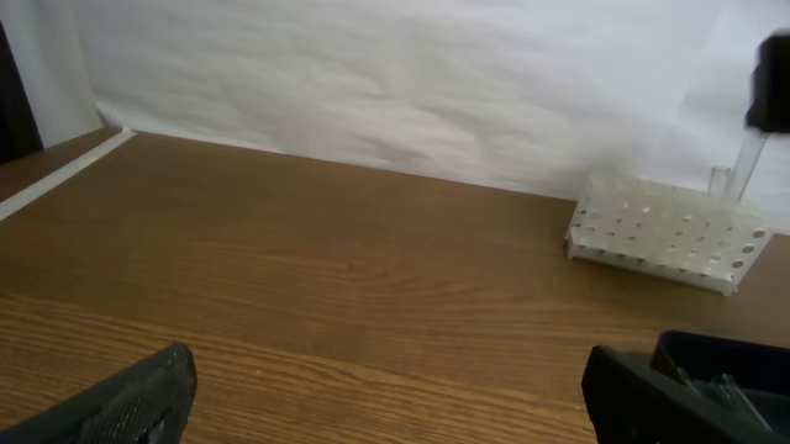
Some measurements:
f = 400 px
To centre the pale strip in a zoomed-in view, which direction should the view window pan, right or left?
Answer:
left
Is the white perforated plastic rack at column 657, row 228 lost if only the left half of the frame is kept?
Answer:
yes
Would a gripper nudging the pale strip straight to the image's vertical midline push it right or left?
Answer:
right
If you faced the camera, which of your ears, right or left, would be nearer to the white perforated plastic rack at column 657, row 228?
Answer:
left
